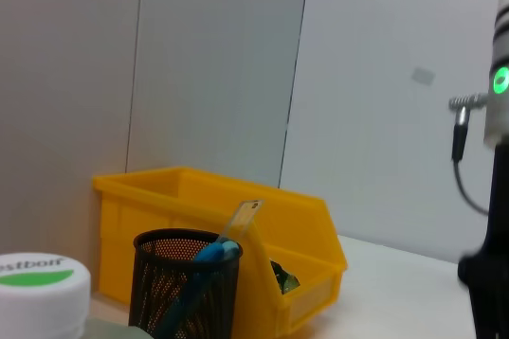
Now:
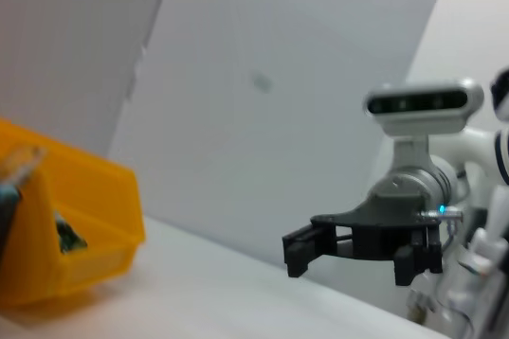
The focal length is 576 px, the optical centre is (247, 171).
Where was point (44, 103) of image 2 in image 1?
[222, 146]
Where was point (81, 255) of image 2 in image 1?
[298, 292]
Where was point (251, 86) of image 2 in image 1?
[414, 85]
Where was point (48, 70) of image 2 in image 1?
[222, 115]
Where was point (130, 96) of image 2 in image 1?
[292, 119]
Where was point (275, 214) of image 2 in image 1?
[465, 212]
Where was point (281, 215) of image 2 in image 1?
[472, 212]
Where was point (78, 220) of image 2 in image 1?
[280, 254]
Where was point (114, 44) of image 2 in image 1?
[272, 74]
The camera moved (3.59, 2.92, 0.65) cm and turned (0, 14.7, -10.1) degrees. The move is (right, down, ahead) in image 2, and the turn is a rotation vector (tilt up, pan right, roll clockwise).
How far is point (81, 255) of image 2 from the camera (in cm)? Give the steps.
In image 1: (298, 292)
Lens distortion: small
With the camera's turn undone = (298, 292) rotated by (0, -14.7, 10.1) degrees = (127, 288)
Shift in x = 127 - 81 = 46 px
Pixels from centre = 127 - 247 = -120 px
Depth = (focal length * move right - pixels from centre * move ahead) / shift = (576 * 3.59 - (-120) * 0.65) / 46 = (2067.84 - (-78)) / 46 = 2145.84 / 46 = 46.6 cm
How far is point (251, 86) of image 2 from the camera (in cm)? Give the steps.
In image 1: (414, 85)
Lens distortion: small
With the camera's turn undone = (414, 85) rotated by (0, -14.7, 10.1) degrees = (274, 105)
Shift in x = 274 - 251 = 23 px
Pixels from centre = 274 - 247 = 27 px
Depth = (focal length * move right - pixels from centre * move ahead) / shift = (576 * 3.59 - 27 * 0.65) / 23 = (2067.84 - 17.55) / 23 = 2050.29 / 23 = 89.1 cm
